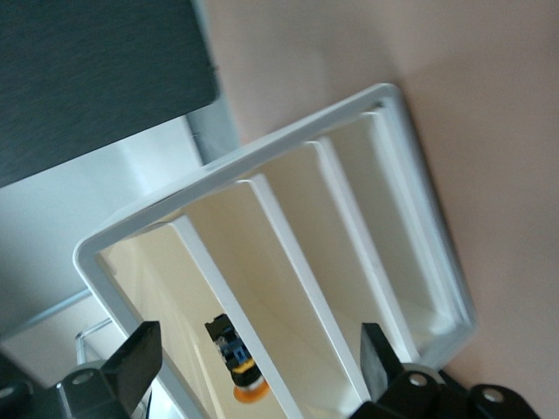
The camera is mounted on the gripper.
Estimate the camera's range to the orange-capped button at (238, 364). 11.5 inches, roughly.
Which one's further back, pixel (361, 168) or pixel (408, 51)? My answer is pixel (361, 168).
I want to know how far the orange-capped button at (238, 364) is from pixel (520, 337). Roughly 10.8 inches in a straight line.
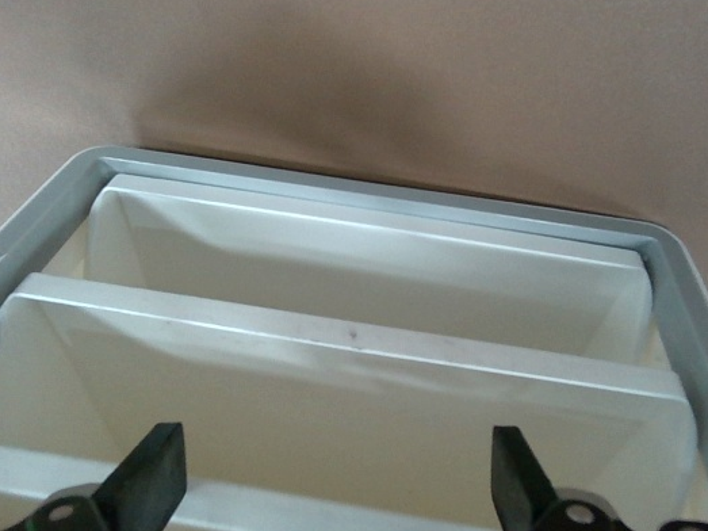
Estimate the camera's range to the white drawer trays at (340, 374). 7.8 inches, roughly.
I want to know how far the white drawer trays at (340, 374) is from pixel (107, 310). Roughly 3.5 inches in a straight line.
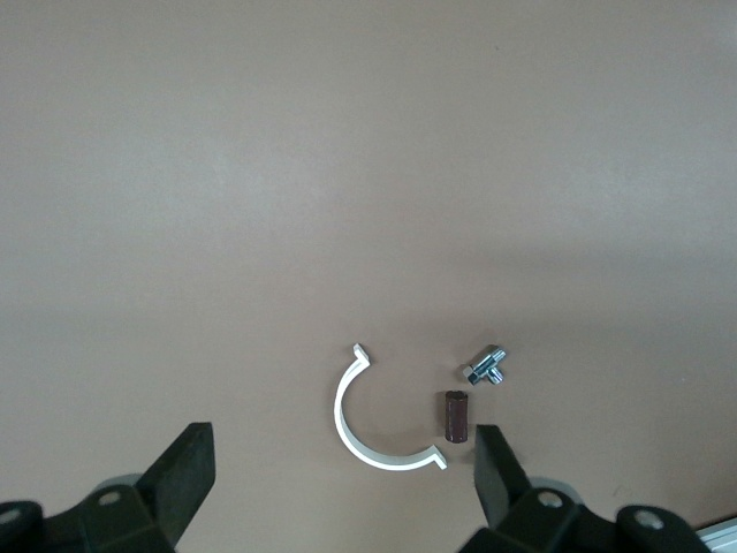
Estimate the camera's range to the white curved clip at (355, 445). 23.2 inches, roughly.
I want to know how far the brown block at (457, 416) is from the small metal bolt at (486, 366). Roughly 2.9 inches in a straight line.
